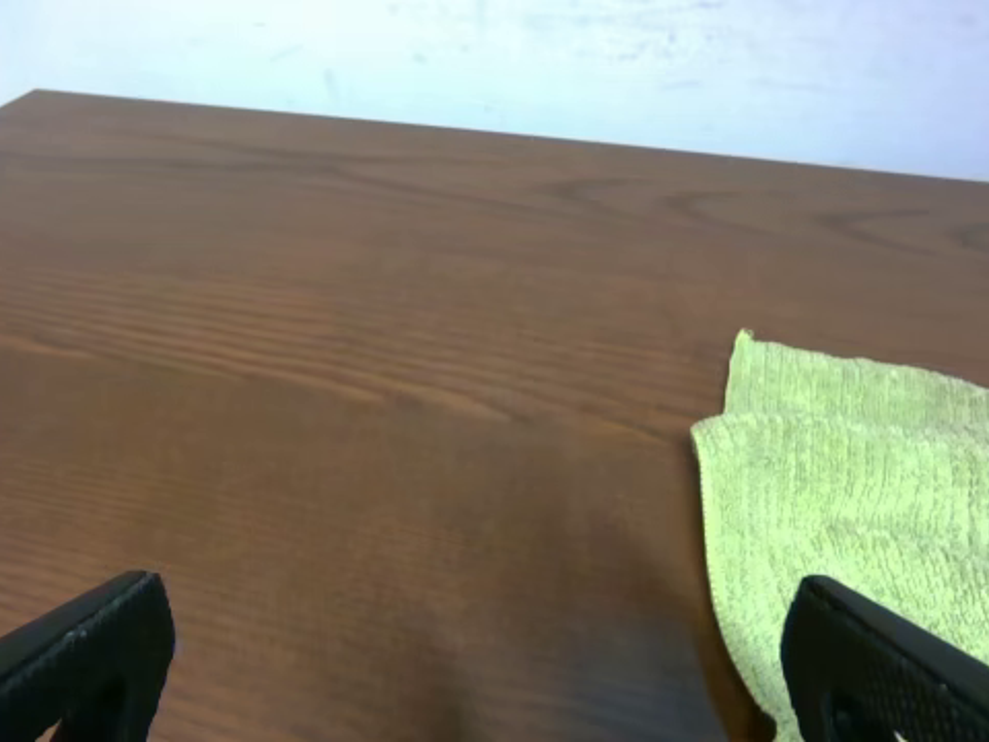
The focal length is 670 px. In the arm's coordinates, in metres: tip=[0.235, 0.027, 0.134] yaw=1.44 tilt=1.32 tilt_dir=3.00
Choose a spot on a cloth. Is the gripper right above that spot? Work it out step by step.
Cloth: at (895, 483)
Spot straight below the gripper: below the image
Gap right in the image ≈ 0.193 m
Gap up in the image ≈ 0.141 m
Image right, in the arm's axes = (cos(yaw), sin(yaw)) = (cos(1.44), sin(1.44)) = (0.130, 0.991)
Image up, in the arm's axes = (-sin(yaw), cos(yaw)) = (-0.991, 0.130)
Move = gap right × image right + gap up × image up = 0.193 × (0.130, 0.991) + 0.141 × (-0.991, 0.130) = (-0.115, 0.210) m
Target = tip + move = (0.235, 0.027) + (-0.115, 0.210) = (0.120, 0.237) m
Distance to move = √((-0.115)² + 0.210²) = 0.239 m
Lined up (within 0.02 m)? 0.239 ≥ 0.02, so no
